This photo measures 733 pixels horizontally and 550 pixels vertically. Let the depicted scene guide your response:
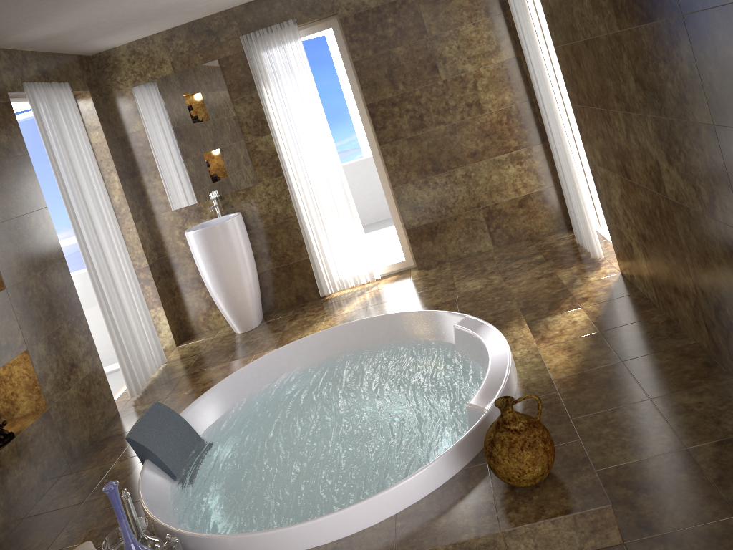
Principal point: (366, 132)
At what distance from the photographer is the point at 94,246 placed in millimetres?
4303

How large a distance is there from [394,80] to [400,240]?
133 centimetres

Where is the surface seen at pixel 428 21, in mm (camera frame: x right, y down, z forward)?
(491, -883, 4901)

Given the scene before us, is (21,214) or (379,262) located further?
(379,262)

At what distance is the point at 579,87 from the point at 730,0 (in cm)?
178

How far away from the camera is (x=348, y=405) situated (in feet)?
9.88

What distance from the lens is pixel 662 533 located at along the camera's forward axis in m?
1.82

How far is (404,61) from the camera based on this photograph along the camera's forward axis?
4.94 metres

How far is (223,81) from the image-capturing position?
505 cm

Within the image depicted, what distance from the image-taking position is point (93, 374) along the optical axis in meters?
3.94

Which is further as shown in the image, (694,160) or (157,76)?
(157,76)

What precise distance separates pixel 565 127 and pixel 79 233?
11.6 ft

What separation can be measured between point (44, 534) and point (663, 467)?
2712 mm

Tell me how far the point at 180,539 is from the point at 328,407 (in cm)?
98

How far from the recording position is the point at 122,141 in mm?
5168

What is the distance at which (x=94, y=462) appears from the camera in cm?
344

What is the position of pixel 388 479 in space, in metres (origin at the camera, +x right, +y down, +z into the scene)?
(0.08, 1.31, 2.34)

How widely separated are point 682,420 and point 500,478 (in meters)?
0.79

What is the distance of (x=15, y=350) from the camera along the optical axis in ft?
11.0

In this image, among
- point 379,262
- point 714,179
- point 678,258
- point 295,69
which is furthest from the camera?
point 379,262

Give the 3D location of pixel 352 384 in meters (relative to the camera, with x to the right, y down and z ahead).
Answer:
(-0.07, 1.31, 3.23)

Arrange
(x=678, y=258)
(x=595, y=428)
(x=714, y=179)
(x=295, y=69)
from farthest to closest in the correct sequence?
(x=295, y=69)
(x=678, y=258)
(x=595, y=428)
(x=714, y=179)

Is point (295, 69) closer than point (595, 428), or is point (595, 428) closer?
point (595, 428)
